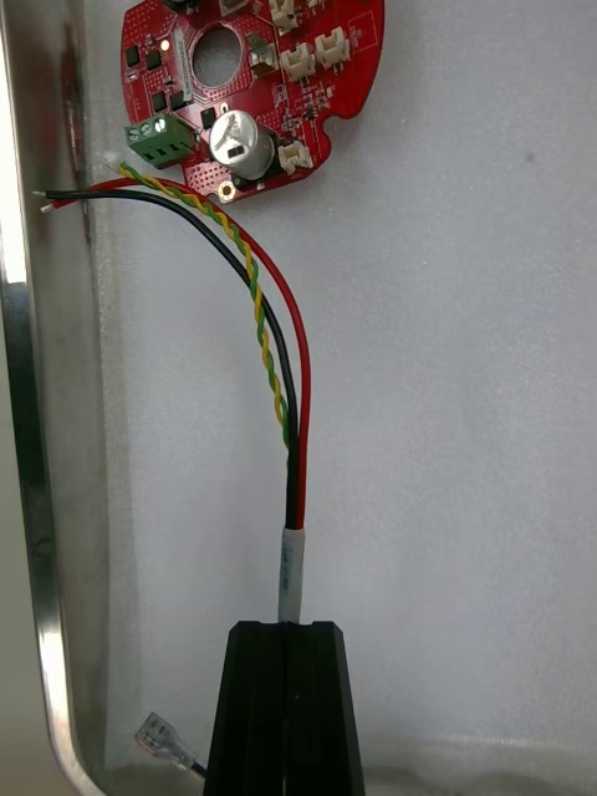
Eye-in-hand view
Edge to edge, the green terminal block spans 21 millimetres.
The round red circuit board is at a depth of 154 millimetres.
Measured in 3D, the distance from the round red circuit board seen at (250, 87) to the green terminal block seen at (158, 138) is 33 millimetres.
